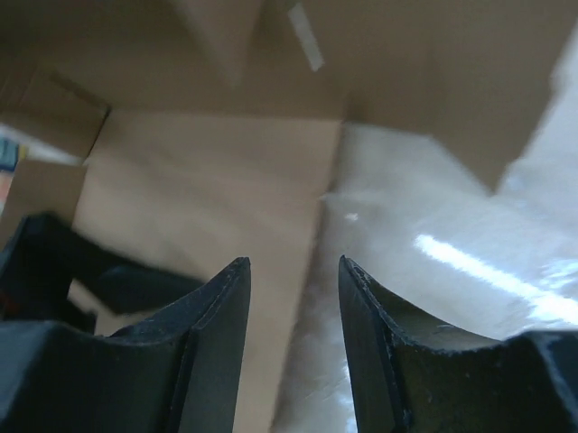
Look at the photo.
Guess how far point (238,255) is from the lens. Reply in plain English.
The camera is separated from point (238,255) by 0.278m.

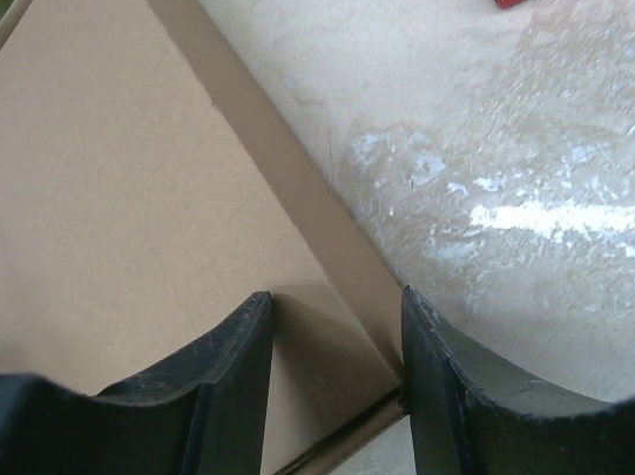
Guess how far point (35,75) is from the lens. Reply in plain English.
The camera is separated from point (35,75) by 0.231m.

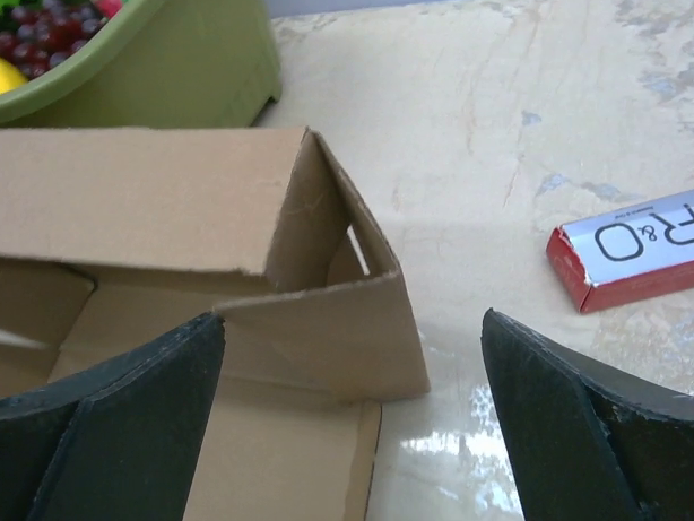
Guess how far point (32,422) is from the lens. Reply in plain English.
The camera is separated from point (32,422) by 0.062m.

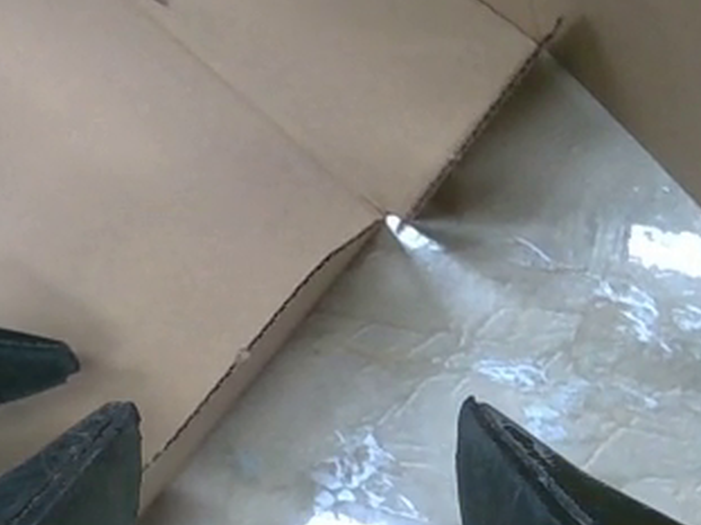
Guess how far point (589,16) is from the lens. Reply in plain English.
The camera is separated from point (589,16) by 0.190m.

